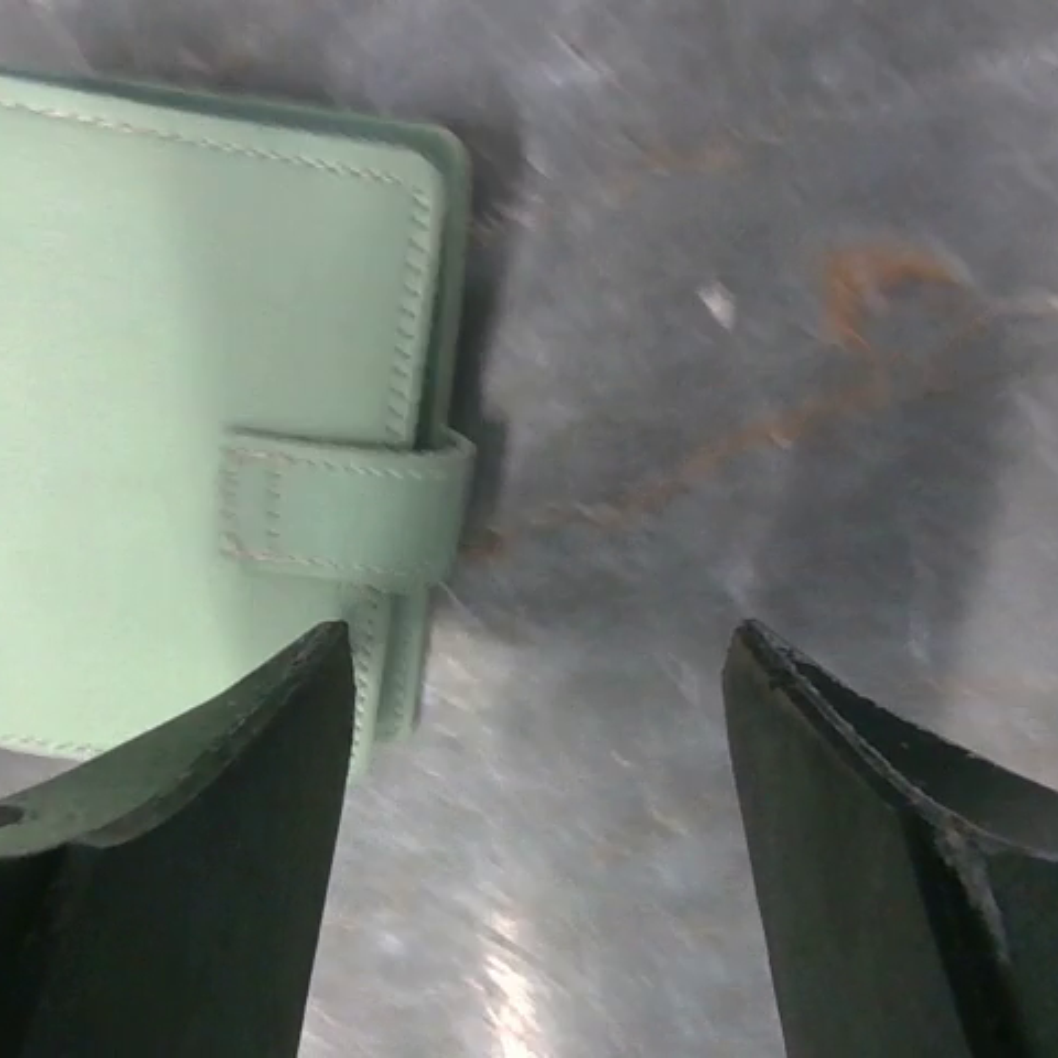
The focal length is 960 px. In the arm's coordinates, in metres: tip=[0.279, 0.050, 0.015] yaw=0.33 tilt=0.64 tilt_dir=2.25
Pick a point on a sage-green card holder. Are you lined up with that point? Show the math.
Sage-green card holder: pixel (179, 252)
Spot straight below the gripper: (553, 616)
Offset right in the picture: about -0.049 m
Offset up in the picture: about 0.058 m
Picture right, in the arm's axes = (cos(yaw), sin(yaw)) = (cos(0.33), sin(0.33)) = (0.946, 0.324)
Picture up, in the arm's axes = (-sin(yaw), cos(yaw)) = (-0.324, 0.946)
Move = offset right * picture right + offset up * picture up = -0.049 * (0.946, 0.324) + 0.058 * (-0.324, 0.946) = (-0.065, 0.039) m
Goal = tip + move = (0.279, 0.050) + (-0.065, 0.039) = (0.214, 0.089) m
Distance to move = sqrt((-0.065)^2 + 0.039^2) = 0.076 m
Lined up (within 0.02 m)? 0.076 >= 0.02, so no
